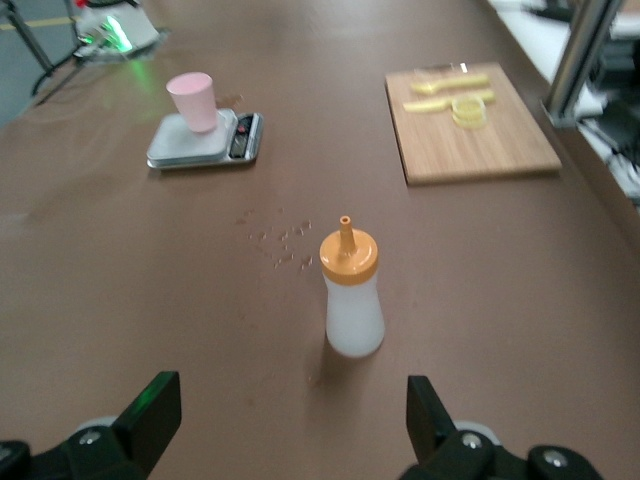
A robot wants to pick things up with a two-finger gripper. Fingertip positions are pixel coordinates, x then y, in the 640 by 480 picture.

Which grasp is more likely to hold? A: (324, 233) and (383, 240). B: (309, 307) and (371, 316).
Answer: A

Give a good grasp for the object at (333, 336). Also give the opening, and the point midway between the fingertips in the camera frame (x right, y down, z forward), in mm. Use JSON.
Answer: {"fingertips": [[316, 239], [385, 240]], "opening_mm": 65, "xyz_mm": [26, -2, 362]}

